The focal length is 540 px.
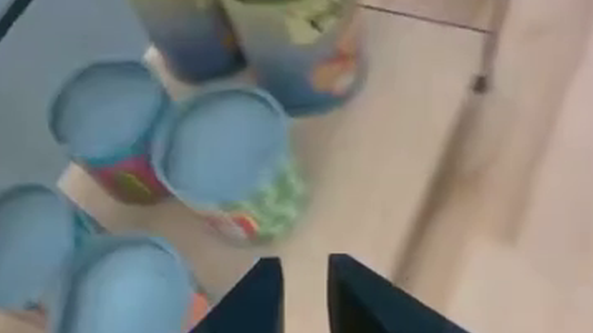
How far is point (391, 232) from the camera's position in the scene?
0.27 meters

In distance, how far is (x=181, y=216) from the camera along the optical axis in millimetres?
295

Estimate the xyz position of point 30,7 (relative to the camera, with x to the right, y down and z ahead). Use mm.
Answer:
(-879, -524, 1714)

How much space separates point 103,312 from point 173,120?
0.09 meters

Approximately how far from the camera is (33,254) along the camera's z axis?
0.24 meters

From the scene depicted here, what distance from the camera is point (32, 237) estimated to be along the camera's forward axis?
24.6cm

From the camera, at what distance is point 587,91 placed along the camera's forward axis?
0.33 m

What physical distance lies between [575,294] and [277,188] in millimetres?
165

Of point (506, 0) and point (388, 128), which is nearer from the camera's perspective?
point (388, 128)

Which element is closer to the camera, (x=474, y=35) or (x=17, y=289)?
(x=17, y=289)

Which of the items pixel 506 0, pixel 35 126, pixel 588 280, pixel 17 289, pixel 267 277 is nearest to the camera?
pixel 267 277

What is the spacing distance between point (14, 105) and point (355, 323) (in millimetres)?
1675

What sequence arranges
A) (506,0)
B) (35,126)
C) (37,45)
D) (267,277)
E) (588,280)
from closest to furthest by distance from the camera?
(267,277) → (588,280) → (506,0) → (35,126) → (37,45)

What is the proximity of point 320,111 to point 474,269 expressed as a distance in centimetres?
12.0

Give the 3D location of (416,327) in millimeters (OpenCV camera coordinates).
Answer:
(16, 22, 74)

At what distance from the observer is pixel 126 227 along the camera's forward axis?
29.8 centimetres

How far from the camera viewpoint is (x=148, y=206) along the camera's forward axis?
30.2 centimetres

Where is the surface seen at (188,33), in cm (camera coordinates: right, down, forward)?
(-5.9, -7.1, 28.7)

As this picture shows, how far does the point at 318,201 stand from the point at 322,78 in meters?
0.06

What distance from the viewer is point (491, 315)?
0.936ft

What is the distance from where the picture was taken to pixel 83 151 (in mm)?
258

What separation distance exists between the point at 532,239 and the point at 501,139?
2.50 inches

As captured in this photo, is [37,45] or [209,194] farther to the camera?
[37,45]
